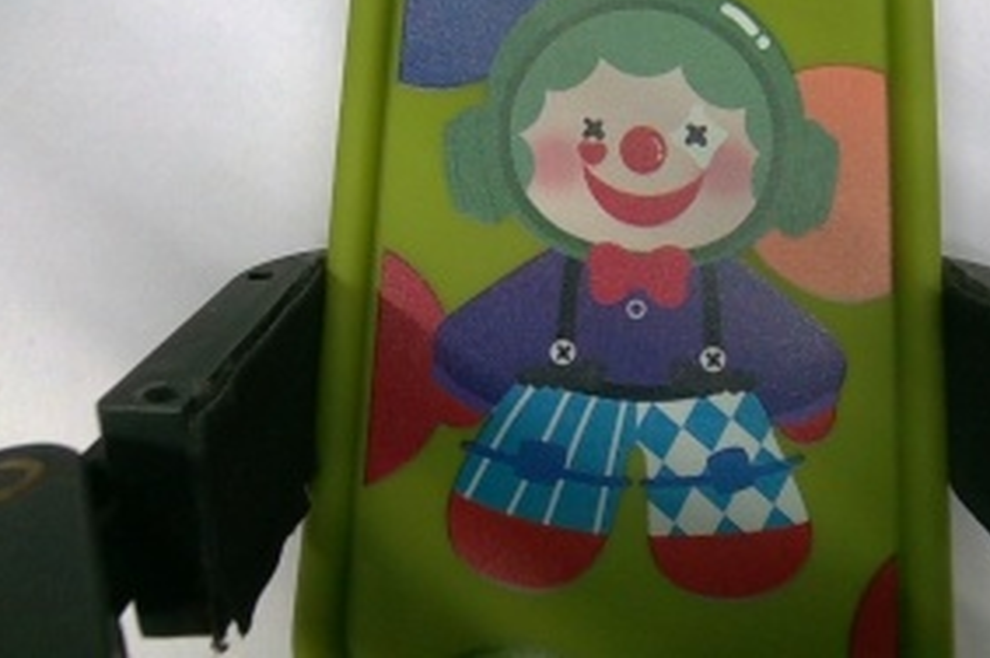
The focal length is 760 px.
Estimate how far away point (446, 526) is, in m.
0.08
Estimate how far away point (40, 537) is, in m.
0.05
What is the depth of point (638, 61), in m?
0.09
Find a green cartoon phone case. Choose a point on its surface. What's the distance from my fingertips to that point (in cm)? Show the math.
Where the fingertips would meet: at (609, 282), depth ~ 11.2 cm
Green cartoon phone case: at (634, 474), depth ~ 7.8 cm
Ahead = object depth - fingertip depth = 7.8 - 11.2 = -3.4 cm
Right of the fingertips ~ 0.0 cm
Down from the fingertips ~ 1.8 cm
Total distance = sqrt(ahead**2 + right**2 + down**2) = sqrt((-3.4)**2 + 0.0**2 + 1.8**2) = 3.8 cm
